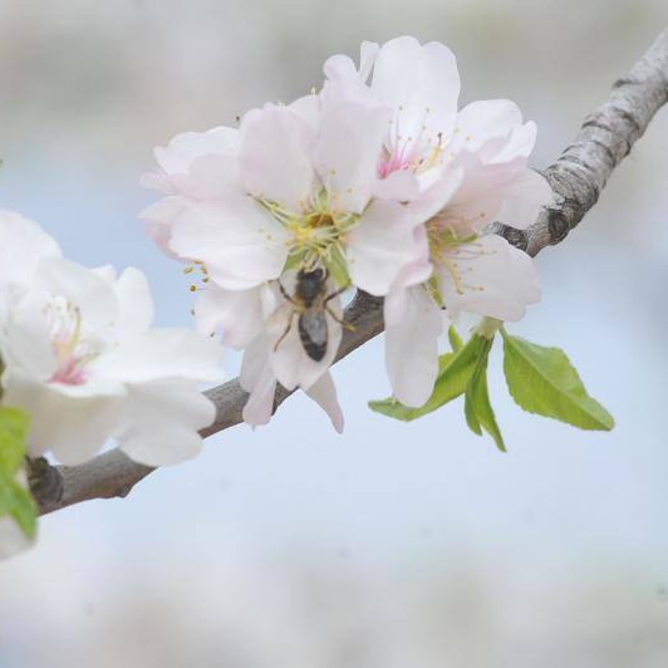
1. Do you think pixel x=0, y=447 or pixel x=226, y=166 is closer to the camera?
Pixel x=0, y=447.
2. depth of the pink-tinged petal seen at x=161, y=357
Roughly 22.4 cm.
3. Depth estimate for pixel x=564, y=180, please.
Looks like 30.6 cm.
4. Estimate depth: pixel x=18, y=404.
It's about 21.8 cm away.
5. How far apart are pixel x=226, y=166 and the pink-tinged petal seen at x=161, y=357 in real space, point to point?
roughly 3.4 cm
